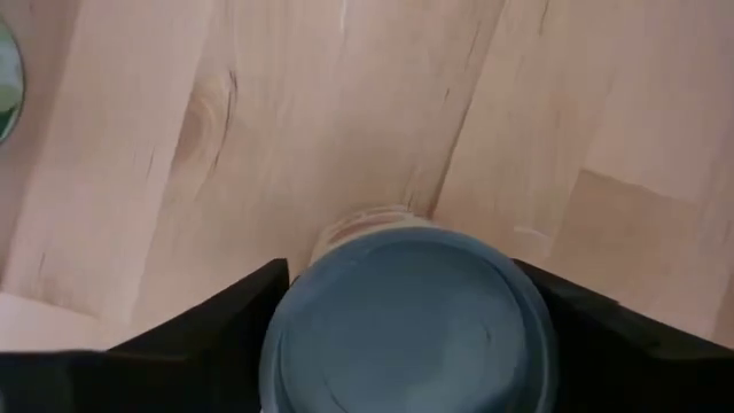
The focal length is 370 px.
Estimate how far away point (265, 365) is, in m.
0.074
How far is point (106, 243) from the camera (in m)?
0.129
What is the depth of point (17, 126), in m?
0.124
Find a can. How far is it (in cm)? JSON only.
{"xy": [408, 310], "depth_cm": 8.1}
